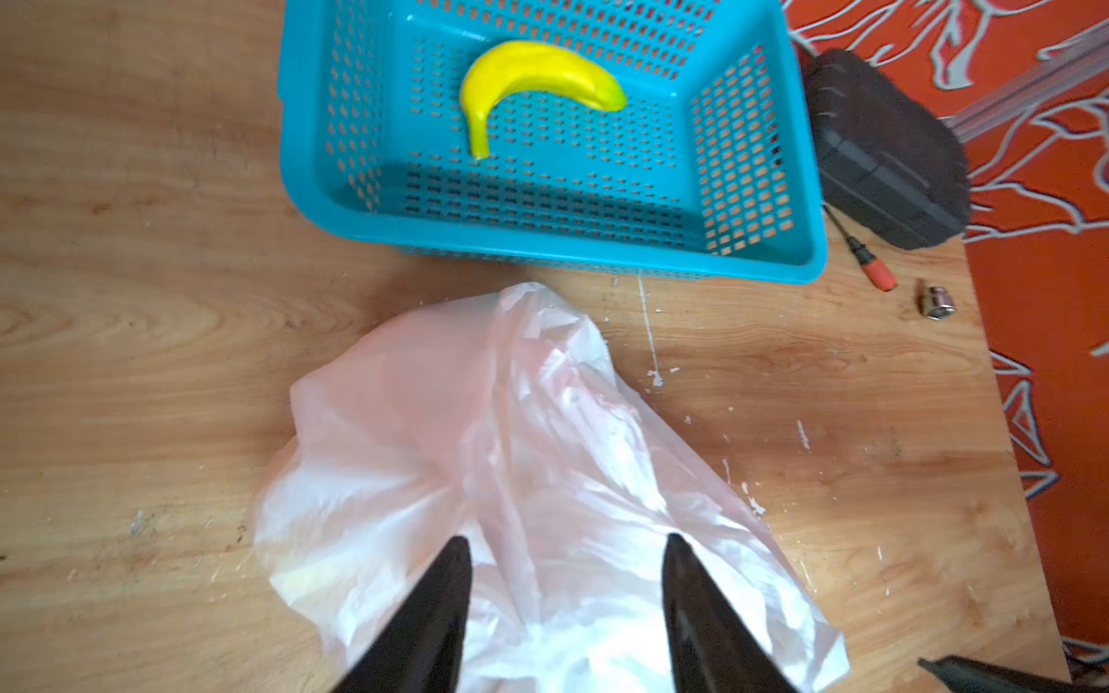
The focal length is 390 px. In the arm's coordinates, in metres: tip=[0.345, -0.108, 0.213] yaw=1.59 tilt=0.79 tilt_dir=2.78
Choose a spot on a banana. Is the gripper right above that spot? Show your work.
Banana: pixel (517, 66)
Where the gripper would land: (460, 483)
Error right in the picture ~ 0.023 m
Error up in the picture ~ 0.301 m
Picture right, in the arm's axes = (cos(yaw), sin(yaw)) = (cos(1.59), sin(1.59)) = (-0.019, 1.000)
Picture up, in the arm's axes = (-sin(yaw), cos(yaw)) = (-1.000, -0.019)
Move = error right * picture right + error up * picture up = 0.023 * (-0.019, 1.000) + 0.301 * (-1.000, -0.019) = (-0.301, 0.017) m
Goal = tip + move = (0.345, -0.108) + (-0.301, 0.017) = (0.044, -0.091) m
Distance to move = sqrt((-0.301)**2 + 0.017**2) = 0.301 m
Lined up (within 0.02 m)? 0.301 >= 0.02, so no
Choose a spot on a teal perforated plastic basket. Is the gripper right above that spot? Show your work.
Teal perforated plastic basket: pixel (676, 186)
Where the gripper would land: (460, 483)
Error right in the picture ~ 0.195 m
Error up in the picture ~ 0.256 m
Picture right, in the arm's axes = (cos(yaw), sin(yaw)) = (cos(1.59), sin(1.59)) = (-0.019, 1.000)
Picture up, in the arm's axes = (-sin(yaw), cos(yaw)) = (-1.000, -0.019)
Move = error right * picture right + error up * picture up = 0.195 * (-0.019, 1.000) + 0.256 * (-1.000, -0.019) = (-0.260, 0.190) m
Goal = tip + move = (0.345, -0.108) + (-0.260, 0.190) = (0.085, 0.082) m
Distance to move = sqrt((-0.260)**2 + 0.190**2) = 0.322 m
Lined up (within 0.02 m)? 0.322 >= 0.02, so no
